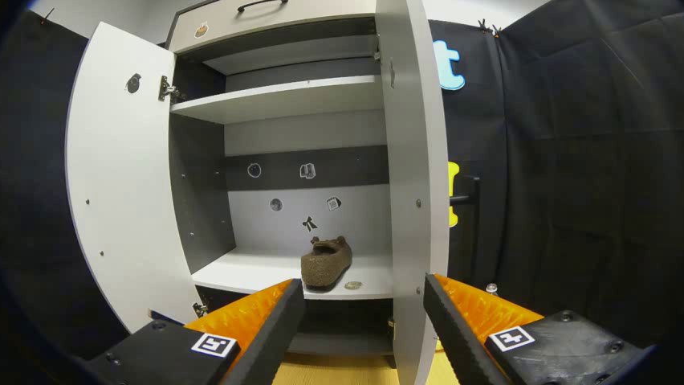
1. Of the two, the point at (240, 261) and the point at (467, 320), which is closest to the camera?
point at (467, 320)
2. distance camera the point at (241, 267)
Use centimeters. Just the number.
62.3
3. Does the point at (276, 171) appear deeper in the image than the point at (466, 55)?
no
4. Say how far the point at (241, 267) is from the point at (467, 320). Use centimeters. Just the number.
64.4
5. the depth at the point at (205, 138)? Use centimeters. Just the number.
63.8
